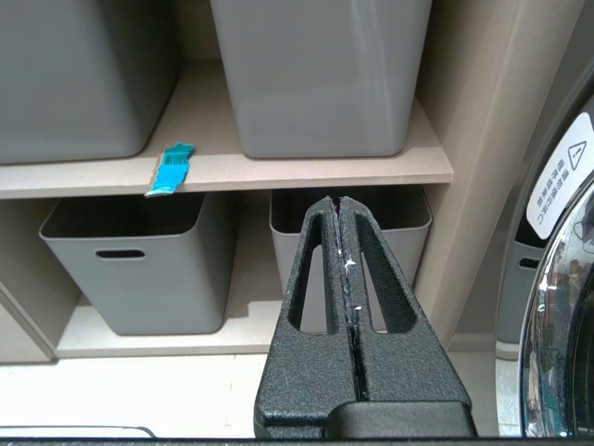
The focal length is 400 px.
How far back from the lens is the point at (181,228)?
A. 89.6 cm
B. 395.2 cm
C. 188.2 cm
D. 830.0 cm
A
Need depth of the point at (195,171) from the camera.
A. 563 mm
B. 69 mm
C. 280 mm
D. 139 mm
A
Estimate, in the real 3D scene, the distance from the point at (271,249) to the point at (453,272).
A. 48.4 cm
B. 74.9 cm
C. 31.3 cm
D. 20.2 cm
A
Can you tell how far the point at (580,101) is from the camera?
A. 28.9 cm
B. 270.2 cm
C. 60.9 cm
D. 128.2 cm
A
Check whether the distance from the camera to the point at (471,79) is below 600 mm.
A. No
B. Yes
B
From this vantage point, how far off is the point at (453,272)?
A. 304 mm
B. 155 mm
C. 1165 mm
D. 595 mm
D
